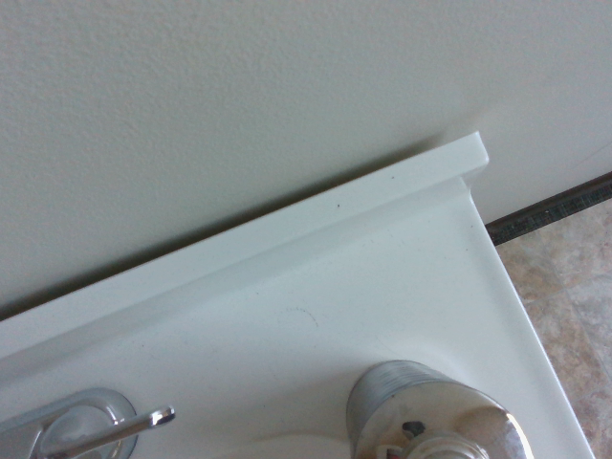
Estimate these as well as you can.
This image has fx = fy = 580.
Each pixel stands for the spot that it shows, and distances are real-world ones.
[INFO] point-to-point distance the spot at pixel (402, 303)–the spot at pixel (229, 427): 14 cm
[INFO] depth to the spot at pixel (477, 304): 39 cm
[INFO] the spot at pixel (285, 305) depth from viewpoint: 39 cm
[INFO] distance camera to the spot at pixel (455, 313): 39 cm
[INFO] the spot at pixel (477, 304) → the spot at pixel (285, 305) length: 13 cm
[INFO] distance the spot at pixel (299, 288) to the spot at pixel (455, 313): 11 cm
